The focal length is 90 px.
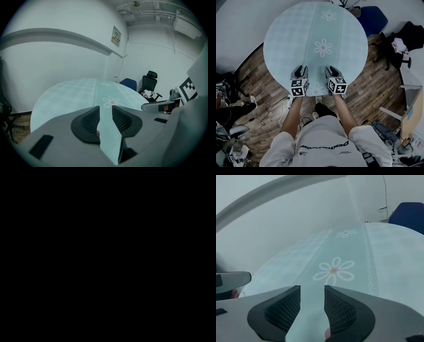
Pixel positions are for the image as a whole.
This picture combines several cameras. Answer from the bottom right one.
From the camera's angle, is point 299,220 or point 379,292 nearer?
point 379,292

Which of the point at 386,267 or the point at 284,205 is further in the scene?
the point at 284,205

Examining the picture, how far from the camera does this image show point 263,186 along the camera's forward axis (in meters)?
0.611

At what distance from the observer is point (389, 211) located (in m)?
1.091

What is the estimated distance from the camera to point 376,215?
116.2 cm

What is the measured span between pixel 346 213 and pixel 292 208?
2.467 ft

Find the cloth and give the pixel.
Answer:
[400, 267]

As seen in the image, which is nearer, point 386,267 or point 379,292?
point 379,292

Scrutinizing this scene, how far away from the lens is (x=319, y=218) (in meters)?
1.046

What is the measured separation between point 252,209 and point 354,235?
1157 millimetres

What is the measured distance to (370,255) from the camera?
0.308m

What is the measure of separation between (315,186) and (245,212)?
3.166 feet

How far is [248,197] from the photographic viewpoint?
66.9 centimetres

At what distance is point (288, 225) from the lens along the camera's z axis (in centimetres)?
98.1

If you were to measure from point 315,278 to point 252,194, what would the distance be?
45.16 inches

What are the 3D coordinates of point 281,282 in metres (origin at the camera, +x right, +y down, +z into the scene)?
(-0.168, 0.111, 0.360)

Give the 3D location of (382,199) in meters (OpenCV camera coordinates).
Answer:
(1.055, -0.905, 1.056)

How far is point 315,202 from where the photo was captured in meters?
0.942
